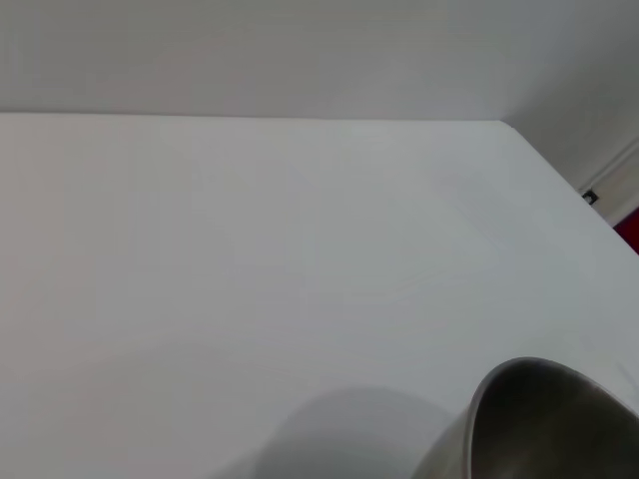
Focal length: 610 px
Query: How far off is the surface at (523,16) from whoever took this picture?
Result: 49.4cm
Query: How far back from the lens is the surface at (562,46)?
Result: 56.5cm
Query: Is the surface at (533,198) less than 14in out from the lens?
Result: no
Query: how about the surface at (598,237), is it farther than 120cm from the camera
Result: no
